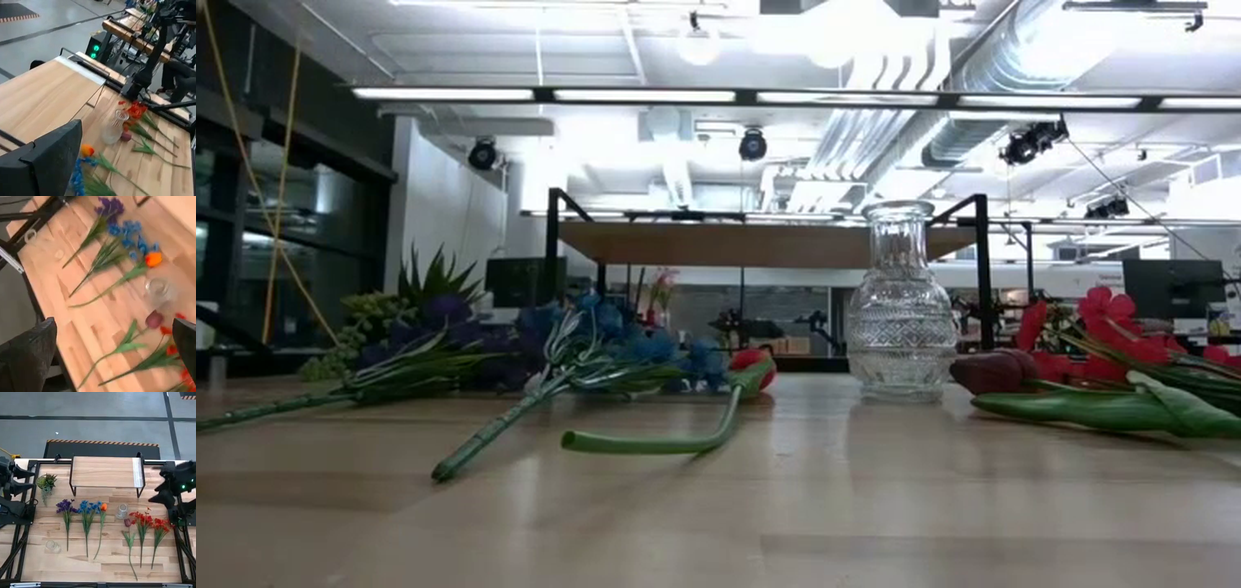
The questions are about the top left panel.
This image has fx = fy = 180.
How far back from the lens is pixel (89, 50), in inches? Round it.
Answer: Around 97 in.
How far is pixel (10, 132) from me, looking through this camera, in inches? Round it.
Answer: Around 16 in.
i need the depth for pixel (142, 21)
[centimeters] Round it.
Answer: Around 207 cm.
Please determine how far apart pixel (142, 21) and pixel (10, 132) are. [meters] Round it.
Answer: Around 2.07 m.
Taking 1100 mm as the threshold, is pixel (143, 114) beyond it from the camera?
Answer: Nope.
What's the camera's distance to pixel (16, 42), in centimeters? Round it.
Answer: Around 256 cm.
